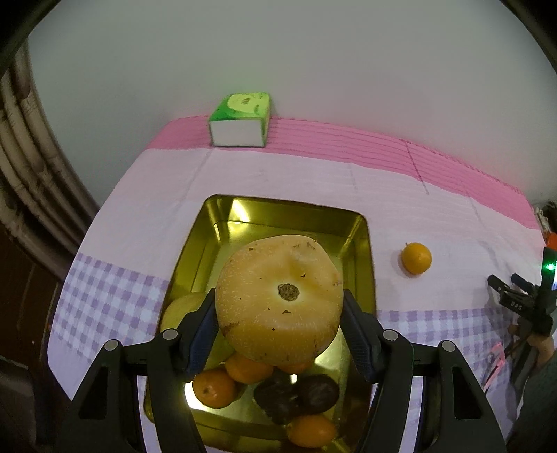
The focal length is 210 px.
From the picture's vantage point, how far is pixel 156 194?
287mm

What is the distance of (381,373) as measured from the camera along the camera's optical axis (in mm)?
57

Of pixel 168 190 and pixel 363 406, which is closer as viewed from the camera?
pixel 363 406

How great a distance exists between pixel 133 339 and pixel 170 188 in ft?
0.732

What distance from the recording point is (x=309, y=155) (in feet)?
1.140

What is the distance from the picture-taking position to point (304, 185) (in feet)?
0.996

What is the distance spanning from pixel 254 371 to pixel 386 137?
49.3 cm

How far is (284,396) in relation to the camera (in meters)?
0.131

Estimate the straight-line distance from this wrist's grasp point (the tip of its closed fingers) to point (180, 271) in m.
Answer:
0.102

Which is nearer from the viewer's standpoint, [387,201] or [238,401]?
[238,401]

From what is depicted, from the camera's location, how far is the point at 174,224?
25.7cm

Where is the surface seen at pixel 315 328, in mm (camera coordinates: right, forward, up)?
(15, 80, -37)

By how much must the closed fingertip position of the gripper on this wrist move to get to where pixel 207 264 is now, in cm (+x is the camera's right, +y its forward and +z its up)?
(-7.9, 9.6, 0.4)

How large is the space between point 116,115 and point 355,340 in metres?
0.715

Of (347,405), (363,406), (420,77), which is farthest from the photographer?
(420,77)

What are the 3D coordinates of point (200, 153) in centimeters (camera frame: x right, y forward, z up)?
(-14.1, 34.4, 14.8)

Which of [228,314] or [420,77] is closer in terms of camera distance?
[228,314]

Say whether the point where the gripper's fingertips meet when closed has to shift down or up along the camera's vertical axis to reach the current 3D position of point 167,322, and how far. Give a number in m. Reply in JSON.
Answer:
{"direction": "down", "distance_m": 0.030}

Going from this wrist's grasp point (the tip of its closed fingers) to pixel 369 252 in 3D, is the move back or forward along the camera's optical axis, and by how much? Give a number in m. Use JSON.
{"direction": "forward", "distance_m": 0.060}

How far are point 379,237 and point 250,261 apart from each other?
0.219m

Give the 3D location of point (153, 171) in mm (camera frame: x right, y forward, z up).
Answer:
(-223, 319, 114)

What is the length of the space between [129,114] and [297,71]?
0.459 metres

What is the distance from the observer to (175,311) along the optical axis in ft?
0.464

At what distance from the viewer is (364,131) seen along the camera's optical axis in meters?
0.407

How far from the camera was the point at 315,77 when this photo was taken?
1.110 ft

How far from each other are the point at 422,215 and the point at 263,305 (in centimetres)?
31.4

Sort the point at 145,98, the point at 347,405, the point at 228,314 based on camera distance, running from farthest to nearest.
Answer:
the point at 145,98 → the point at 347,405 → the point at 228,314
